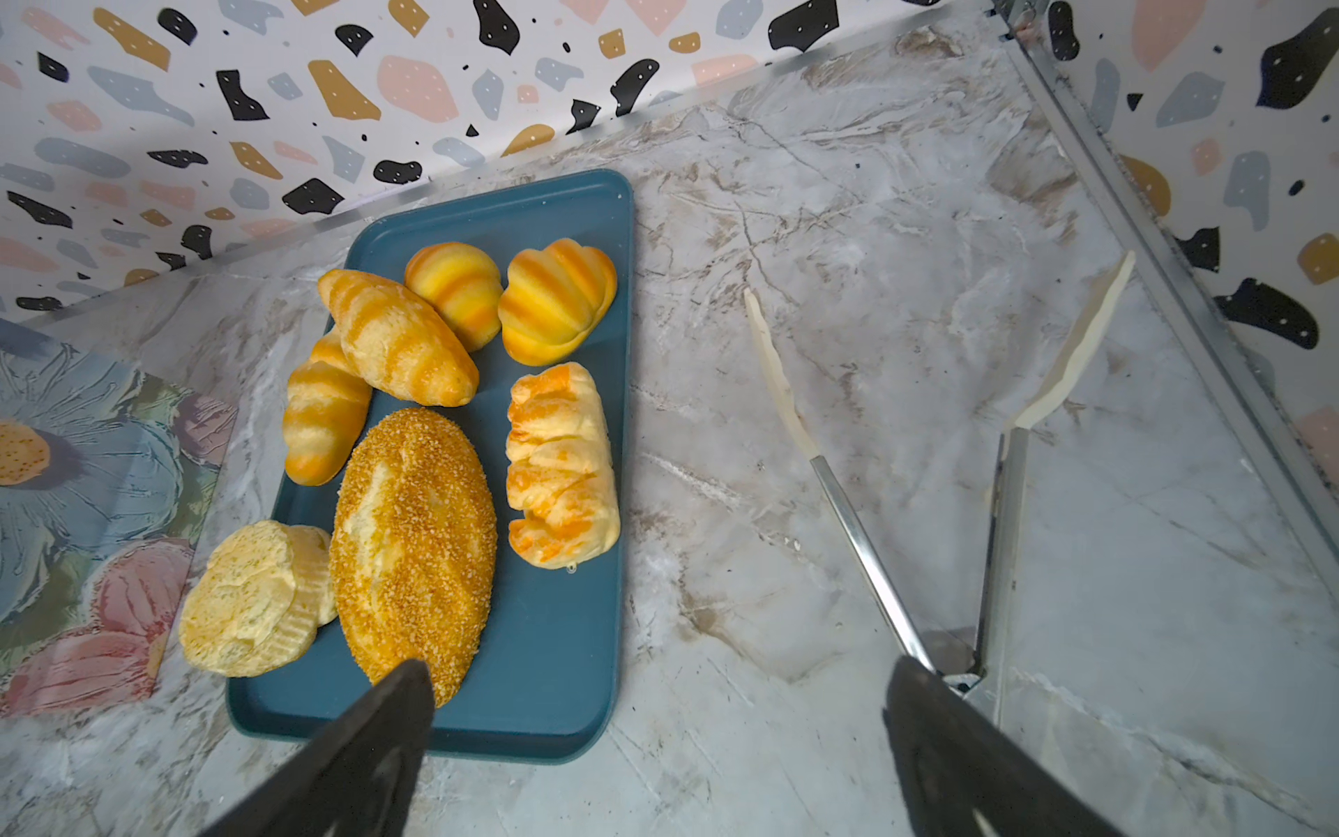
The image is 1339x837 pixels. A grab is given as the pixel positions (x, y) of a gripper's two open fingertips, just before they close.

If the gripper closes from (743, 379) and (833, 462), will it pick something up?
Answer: No

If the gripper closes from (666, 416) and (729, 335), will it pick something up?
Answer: No

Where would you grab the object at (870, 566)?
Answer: [[784, 478], [838, 452]]

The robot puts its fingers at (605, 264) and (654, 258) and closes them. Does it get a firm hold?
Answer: No

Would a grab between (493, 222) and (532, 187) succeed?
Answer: No

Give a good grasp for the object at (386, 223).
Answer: [[612, 217], [659, 213]]

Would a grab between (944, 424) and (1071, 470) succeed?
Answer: Yes

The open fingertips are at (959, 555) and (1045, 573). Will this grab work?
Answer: No

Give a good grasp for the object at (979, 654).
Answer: [[960, 465], [1036, 487]]

